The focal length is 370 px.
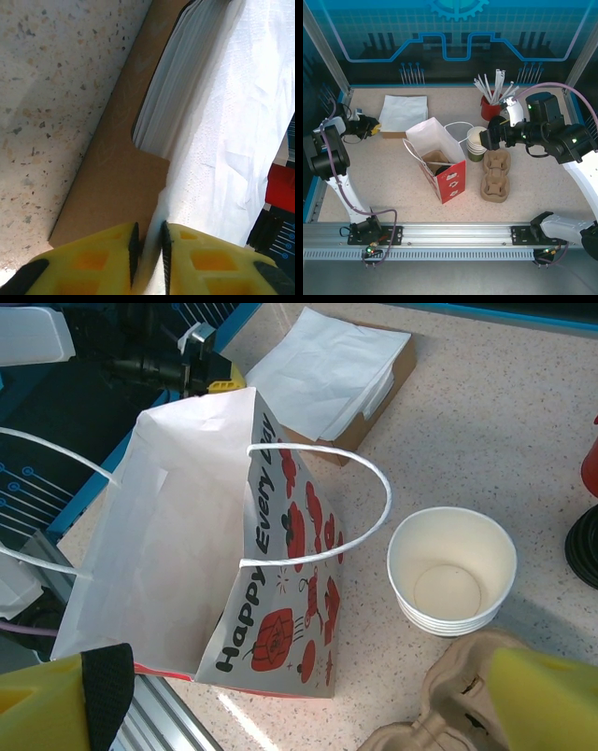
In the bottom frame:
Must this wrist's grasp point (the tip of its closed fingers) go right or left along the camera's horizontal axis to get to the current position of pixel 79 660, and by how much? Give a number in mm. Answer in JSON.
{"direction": "left", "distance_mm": 52}

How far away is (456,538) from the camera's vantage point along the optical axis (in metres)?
0.307

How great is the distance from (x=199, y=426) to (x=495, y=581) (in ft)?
0.910

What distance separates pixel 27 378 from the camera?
60.5 centimetres

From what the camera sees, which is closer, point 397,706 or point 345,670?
point 397,706

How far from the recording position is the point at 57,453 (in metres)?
0.692

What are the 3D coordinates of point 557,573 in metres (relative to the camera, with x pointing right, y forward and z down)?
(0.274, 0.386, 0.045)

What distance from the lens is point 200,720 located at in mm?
453

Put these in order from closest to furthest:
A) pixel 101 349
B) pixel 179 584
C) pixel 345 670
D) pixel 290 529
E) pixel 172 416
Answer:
pixel 290 529, pixel 172 416, pixel 179 584, pixel 345 670, pixel 101 349

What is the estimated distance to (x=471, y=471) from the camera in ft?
1.527

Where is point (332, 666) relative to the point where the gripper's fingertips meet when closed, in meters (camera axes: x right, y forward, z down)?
(0.034, 0.315, 0.117)

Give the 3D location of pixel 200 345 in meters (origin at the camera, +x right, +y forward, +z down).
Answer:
(-0.154, 0.558, -0.285)

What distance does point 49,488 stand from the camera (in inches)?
27.95

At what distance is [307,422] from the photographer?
512 mm

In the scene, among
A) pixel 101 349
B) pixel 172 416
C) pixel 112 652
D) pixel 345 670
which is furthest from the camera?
pixel 101 349

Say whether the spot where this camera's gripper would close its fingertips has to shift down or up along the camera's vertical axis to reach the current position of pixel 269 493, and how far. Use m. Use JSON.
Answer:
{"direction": "up", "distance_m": 0.061}

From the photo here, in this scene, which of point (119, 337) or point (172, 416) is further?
point (119, 337)

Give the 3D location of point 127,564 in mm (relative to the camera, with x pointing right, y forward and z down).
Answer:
(-140, 296, 28)

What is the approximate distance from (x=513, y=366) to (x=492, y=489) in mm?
198

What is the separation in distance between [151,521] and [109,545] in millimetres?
50

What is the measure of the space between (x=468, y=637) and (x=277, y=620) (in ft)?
0.564

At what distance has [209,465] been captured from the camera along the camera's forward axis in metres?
0.369

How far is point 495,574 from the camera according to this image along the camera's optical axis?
0.289 m

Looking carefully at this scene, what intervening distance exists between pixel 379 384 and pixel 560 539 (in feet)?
0.977

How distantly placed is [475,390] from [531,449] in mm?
121

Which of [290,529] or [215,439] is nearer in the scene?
[290,529]

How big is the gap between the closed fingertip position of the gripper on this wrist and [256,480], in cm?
16.9
